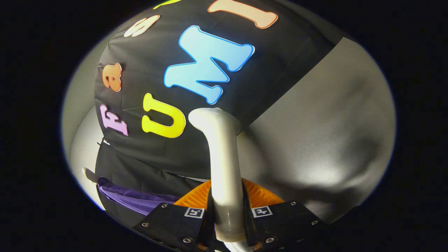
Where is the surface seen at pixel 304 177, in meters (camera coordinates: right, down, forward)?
(0.093, 0.065, 0.105)

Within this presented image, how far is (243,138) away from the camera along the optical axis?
236 millimetres

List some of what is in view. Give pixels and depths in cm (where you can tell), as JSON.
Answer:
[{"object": "steamer", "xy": [224, 164], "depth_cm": 10.9}, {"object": "purple garment", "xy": [136, 199]}]

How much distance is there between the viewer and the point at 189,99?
48.9cm

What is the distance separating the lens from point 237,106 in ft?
1.681

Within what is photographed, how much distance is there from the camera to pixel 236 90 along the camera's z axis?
1.494 feet

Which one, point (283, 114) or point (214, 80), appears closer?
point (283, 114)

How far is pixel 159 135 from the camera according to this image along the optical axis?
665 mm

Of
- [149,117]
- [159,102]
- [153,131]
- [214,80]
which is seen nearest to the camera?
[214,80]

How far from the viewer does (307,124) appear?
0.414 feet

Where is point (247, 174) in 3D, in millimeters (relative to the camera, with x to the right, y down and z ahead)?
(36, 90, 192)

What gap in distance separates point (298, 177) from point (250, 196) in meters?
0.071

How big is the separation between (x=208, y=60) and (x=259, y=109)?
13.32 inches

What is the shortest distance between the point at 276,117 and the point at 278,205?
15.3cm

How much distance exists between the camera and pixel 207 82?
42.8 centimetres

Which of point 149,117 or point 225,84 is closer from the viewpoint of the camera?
point 225,84

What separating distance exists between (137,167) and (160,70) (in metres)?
1.005

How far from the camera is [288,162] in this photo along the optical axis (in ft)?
0.439
